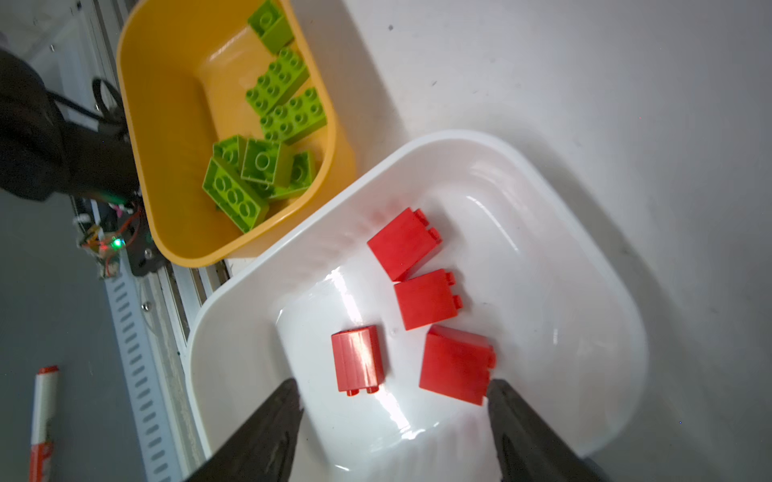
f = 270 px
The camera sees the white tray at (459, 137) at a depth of 15.1 centimeters.
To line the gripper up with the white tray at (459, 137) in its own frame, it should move 4.1 centimeters to the right and 6.7 centimeters up.
